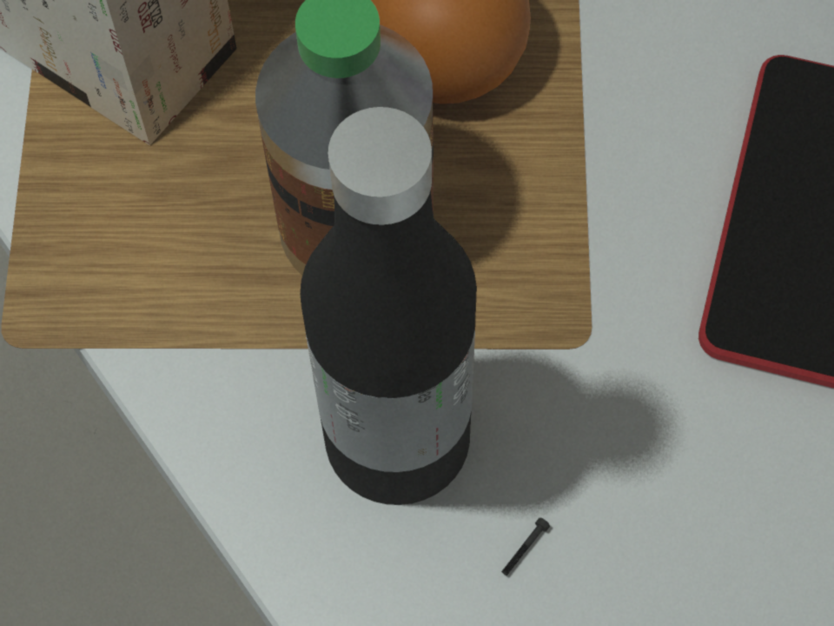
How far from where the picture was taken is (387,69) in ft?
2.056

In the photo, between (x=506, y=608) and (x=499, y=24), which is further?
(x=499, y=24)

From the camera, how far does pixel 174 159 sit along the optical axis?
29.98 inches

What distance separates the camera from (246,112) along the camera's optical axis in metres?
0.771

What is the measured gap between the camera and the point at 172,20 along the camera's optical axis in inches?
28.26

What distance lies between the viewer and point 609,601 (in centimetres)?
67.5

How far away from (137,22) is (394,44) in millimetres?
120

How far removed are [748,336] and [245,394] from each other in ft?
0.692

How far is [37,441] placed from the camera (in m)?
1.406

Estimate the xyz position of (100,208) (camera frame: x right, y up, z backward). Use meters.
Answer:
(-0.139, 0.046, -0.752)

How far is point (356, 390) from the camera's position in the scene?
589 millimetres

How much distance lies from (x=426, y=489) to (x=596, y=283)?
0.122m

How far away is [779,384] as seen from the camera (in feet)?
2.340

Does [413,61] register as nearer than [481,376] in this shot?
Yes

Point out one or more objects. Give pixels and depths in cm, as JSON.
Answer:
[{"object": "bolt", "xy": [526, 544], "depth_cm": 68.1}]

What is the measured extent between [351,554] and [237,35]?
0.254 m

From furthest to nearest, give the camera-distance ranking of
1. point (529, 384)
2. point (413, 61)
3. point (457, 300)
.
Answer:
point (529, 384)
point (413, 61)
point (457, 300)

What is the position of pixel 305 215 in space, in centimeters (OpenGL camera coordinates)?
(-4.4, 3.9, -67.7)
